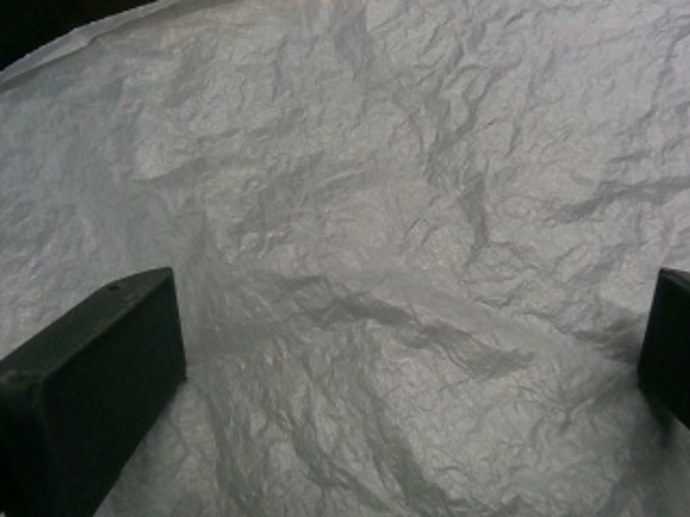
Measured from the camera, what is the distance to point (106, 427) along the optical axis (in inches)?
2.62

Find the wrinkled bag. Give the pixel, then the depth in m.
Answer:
[397, 216], 0.130 m

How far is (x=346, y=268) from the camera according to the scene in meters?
0.124

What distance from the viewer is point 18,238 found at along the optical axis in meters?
0.135

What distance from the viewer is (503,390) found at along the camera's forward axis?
0.108 m

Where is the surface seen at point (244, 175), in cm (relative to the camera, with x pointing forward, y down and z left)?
(14.0, -2.5, 2.9)

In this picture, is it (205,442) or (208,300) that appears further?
(208,300)

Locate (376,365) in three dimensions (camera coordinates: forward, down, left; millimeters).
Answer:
(112, 26, -8)

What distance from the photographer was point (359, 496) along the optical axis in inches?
3.90

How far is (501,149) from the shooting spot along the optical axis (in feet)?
0.439

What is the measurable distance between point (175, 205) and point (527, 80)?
11.4 centimetres

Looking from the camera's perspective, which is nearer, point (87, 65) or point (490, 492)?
point (490, 492)

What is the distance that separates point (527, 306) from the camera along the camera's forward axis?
116 millimetres

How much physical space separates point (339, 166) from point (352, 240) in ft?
0.078

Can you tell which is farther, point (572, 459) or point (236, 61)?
point (236, 61)

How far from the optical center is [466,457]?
10.0 cm

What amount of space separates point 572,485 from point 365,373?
0.050 m

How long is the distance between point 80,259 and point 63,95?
0.209 feet
